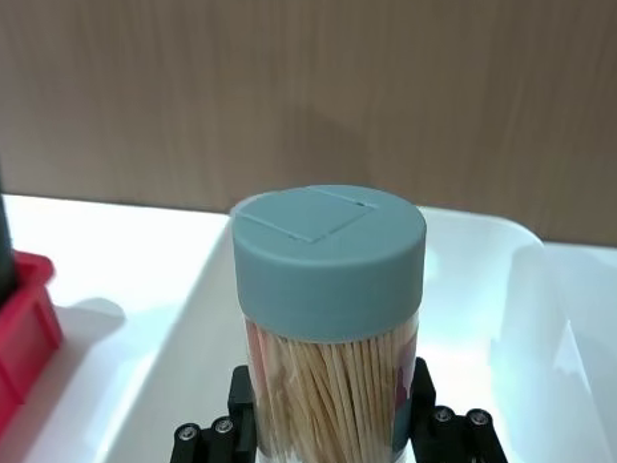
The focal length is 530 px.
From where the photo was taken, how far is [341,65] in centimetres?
41.7

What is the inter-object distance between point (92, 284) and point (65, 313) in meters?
0.036

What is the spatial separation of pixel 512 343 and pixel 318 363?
26.2 centimetres

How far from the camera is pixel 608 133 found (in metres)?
0.417

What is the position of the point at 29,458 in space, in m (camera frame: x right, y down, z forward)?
(-0.172, 0.140, 0.328)

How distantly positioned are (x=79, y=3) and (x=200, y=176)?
17.7cm

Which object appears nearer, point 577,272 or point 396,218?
point 396,218

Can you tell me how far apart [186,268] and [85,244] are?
10.6 centimetres

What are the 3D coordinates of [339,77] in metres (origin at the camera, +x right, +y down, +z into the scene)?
(0.026, -0.125, 0.423)

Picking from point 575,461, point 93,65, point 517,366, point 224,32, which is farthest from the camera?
point 93,65

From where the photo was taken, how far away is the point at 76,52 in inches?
17.47

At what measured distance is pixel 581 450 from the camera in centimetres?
22.9

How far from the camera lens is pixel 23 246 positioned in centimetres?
49.0

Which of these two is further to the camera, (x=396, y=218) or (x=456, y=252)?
(x=456, y=252)

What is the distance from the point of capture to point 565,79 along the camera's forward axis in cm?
39.4

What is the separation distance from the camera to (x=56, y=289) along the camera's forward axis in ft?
1.466

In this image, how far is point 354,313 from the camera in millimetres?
106

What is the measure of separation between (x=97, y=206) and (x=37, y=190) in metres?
0.067

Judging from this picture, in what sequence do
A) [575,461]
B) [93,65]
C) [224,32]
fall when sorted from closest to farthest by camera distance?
[575,461] < [224,32] < [93,65]

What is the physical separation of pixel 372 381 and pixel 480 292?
25.7 cm

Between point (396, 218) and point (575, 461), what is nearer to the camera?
point (396, 218)

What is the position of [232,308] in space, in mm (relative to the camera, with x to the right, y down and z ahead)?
(-48, 48, 333)

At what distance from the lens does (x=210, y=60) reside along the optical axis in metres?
0.431
